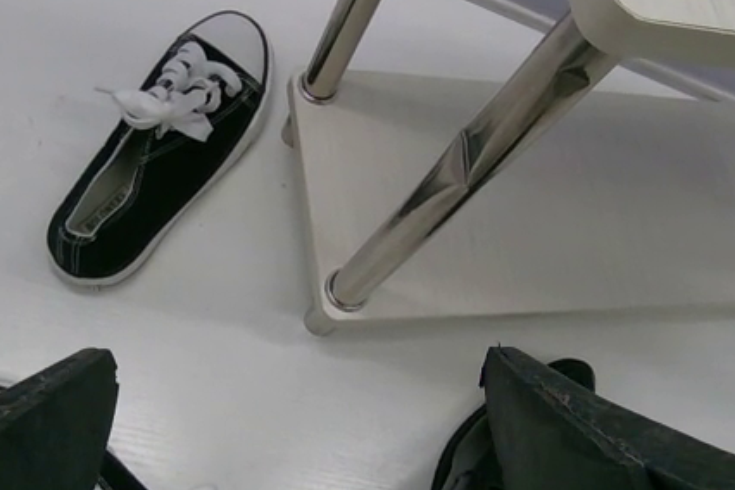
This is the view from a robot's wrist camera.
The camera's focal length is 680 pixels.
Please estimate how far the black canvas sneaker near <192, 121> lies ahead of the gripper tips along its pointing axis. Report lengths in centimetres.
29.4 centimetres
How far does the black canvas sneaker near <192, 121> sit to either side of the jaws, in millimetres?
Left 84 millimetres
